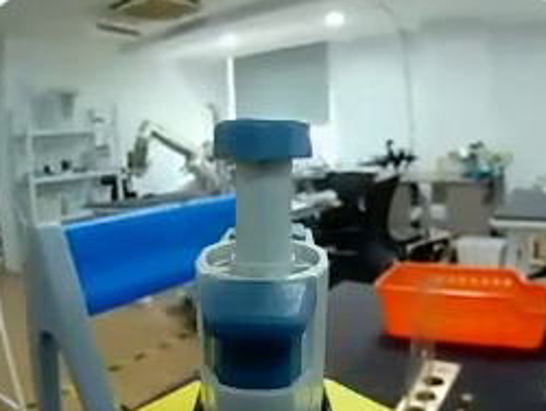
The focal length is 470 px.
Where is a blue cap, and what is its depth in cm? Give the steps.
Location: (247, 136)
Opposite edges: (215, 139), (309, 139)
Apparent size = 309 - 215 = 94 px
Physical size ≈ 1.6 cm
Depth = focal length · physical size / apparent size = 470 · 1.6 / 94 = 8.0 cm
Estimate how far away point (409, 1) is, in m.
4.10
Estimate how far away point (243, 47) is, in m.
5.81
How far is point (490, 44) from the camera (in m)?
4.62
